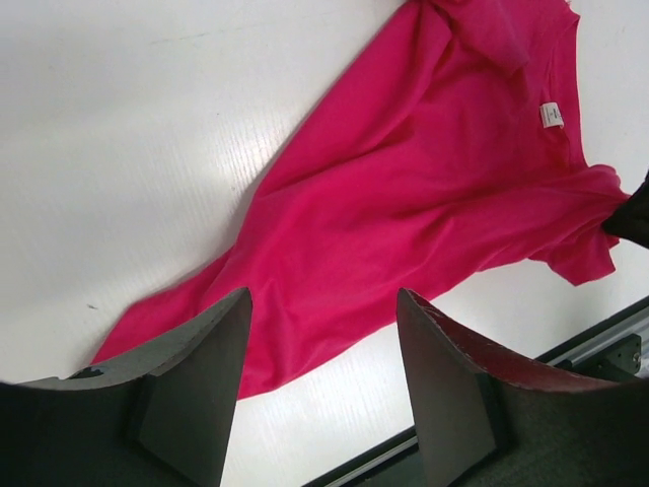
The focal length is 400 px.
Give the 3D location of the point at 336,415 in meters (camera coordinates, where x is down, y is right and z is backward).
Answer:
(0.177, 0.010, -0.425)

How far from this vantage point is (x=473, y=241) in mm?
407

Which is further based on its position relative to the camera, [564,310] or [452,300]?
[564,310]

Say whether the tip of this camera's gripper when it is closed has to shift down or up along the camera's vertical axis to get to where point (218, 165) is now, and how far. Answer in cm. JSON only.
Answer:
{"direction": "up", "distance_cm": 8.5}

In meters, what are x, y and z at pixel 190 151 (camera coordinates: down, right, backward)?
(-0.076, -0.106, -0.309)

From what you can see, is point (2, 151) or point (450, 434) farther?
point (2, 151)

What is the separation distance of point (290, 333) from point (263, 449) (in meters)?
0.14

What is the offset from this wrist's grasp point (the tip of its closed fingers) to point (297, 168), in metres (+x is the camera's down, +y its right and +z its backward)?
(-0.085, -0.023, -0.183)

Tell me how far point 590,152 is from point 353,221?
33.5 cm

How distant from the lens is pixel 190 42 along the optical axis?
0.955 feet

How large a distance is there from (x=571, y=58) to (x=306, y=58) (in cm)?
29.4

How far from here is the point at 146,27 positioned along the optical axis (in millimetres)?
279

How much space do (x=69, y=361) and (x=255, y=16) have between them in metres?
0.31

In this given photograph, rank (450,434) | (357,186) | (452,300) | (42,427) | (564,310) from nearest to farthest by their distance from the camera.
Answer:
(42,427) < (450,434) < (357,186) < (452,300) < (564,310)

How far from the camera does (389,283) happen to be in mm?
385

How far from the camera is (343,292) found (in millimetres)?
369

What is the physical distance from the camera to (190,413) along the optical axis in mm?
84

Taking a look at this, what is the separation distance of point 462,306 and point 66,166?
1.331 ft

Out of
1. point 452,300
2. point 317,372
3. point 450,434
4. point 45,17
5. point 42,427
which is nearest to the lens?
point 42,427

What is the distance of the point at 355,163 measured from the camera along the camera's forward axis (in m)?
0.34

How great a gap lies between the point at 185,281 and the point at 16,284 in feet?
0.38

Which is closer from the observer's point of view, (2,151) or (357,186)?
(2,151)

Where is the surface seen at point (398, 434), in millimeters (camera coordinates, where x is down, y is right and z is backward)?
(218, 84, -468)

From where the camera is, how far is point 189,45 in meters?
0.29

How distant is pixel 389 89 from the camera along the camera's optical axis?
1.144 feet

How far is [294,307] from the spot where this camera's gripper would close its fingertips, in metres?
0.21

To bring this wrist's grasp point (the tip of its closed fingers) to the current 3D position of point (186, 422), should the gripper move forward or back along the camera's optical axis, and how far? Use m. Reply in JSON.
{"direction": "back", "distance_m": 0.068}
